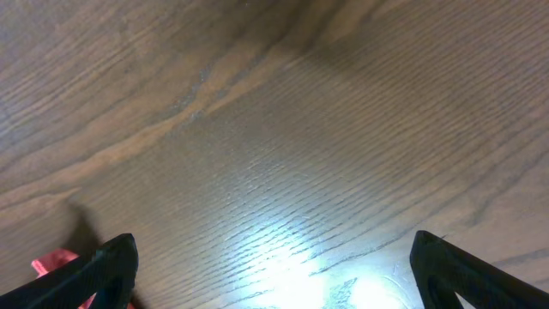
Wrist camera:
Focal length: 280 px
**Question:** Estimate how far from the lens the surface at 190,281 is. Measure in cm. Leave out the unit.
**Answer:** 25.3

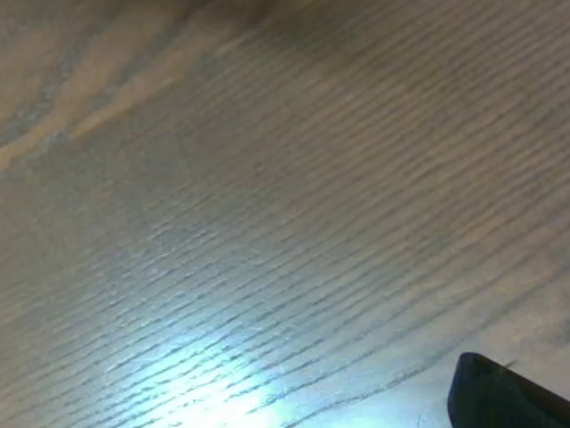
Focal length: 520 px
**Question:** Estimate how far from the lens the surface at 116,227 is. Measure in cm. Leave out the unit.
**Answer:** 22.6

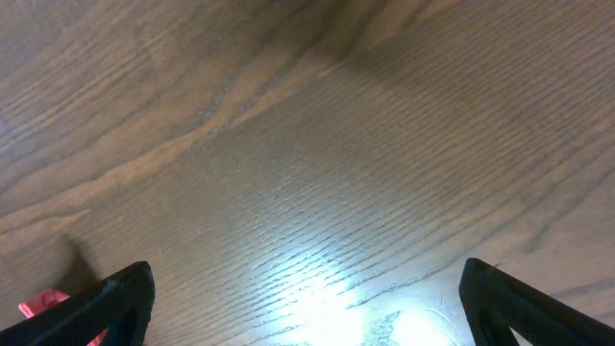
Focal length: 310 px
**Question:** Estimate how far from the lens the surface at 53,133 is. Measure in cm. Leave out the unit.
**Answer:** 25.3

